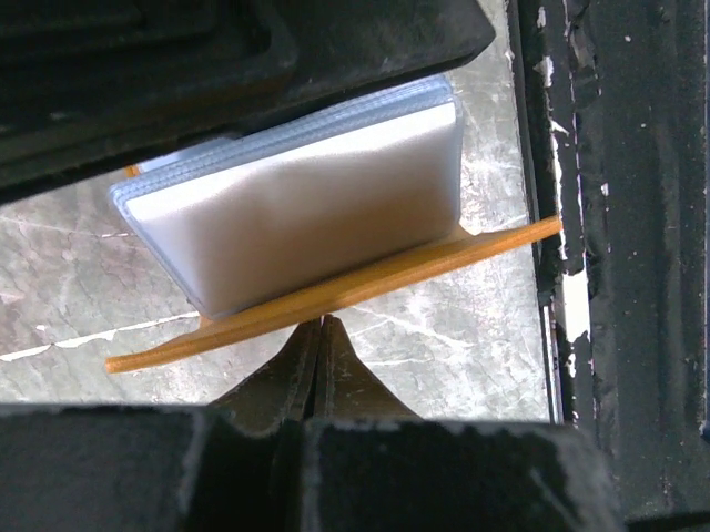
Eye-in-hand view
Prompt: Please identify which of pixel (696, 289) and pixel (426, 91) is nearest the camera.
Response: pixel (426, 91)

Prompt: If I drew a straight line from pixel (426, 91) to pixel (41, 323), how long would it be? (in cm) Round it. Say it as you would aloud.
Response: seventeen centimetres

Prompt: Which lies at the greater depth: pixel (93, 258) or pixel (621, 343)?
Response: pixel (621, 343)

Prompt: Tell me the distance between the camera and pixel (516, 164). (in cm) Round it. Say it as you would aloud.
Response: eighteen centimetres

Prompt: At what distance from the camera does pixel (597, 262) appear? (in cm) Round it. Say it as you would aloud.
Response: nineteen centimetres

Prompt: Checking: how far is pixel (597, 262) from pixel (621, 343)? (in cm) Round it. Say it as you would aloud.
Response: four centimetres

Prompt: Are the camera and pixel (41, 323) less than 10 centimetres apart? (Y/N)
Response: N

